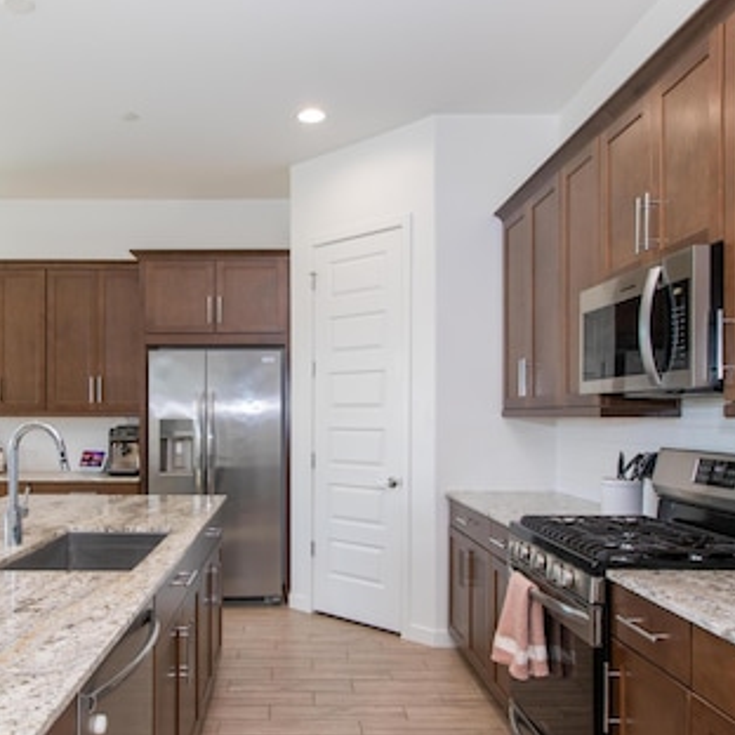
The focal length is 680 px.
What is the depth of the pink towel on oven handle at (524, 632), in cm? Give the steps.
Endpoints: (513, 570), (524, 680)
True span ~ 36.1 cm
Span in the image = sqrt((524 - 513)**2 + (680 - 570)**2) = 111 px
Distance from the camera = focal length * true span / span in the image = 680 * 36.1 / 111 = 221.2 cm
